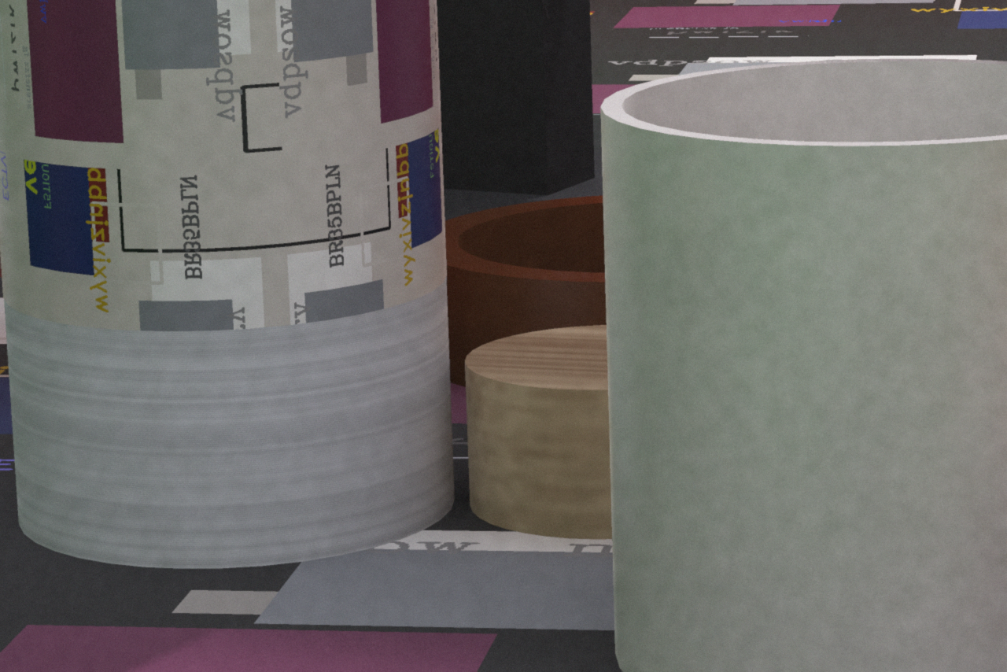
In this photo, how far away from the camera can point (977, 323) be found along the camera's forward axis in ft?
1.527

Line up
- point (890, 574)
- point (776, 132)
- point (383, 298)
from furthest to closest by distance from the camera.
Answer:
point (383, 298)
point (776, 132)
point (890, 574)

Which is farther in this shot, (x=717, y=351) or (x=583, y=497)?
(x=583, y=497)

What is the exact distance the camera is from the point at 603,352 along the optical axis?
0.598m

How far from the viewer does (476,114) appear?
838mm

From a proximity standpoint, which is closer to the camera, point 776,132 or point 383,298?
point 776,132

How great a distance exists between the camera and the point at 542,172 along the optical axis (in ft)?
2.733

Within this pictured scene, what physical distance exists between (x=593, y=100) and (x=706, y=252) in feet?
1.875

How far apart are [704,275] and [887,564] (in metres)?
0.047

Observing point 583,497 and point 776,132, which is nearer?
point 776,132

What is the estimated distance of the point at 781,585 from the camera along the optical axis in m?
0.477

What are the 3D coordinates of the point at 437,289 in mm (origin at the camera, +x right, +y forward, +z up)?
(-11, 587, 8)

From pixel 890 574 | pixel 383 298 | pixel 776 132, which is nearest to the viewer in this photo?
pixel 890 574

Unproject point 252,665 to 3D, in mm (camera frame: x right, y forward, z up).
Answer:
(-37, 518, -49)

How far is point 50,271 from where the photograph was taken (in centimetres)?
56.8

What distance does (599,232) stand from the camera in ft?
2.449

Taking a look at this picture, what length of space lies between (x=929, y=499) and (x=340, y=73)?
13.8 cm

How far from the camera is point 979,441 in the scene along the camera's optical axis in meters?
0.469

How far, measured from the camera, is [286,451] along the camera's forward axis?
566 millimetres

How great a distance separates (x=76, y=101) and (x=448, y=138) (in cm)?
29.2

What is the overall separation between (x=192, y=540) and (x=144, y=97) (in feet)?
0.241

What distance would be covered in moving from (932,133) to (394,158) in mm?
91

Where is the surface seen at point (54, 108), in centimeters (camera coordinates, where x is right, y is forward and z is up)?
(-7.3, 56.0, 3.7)
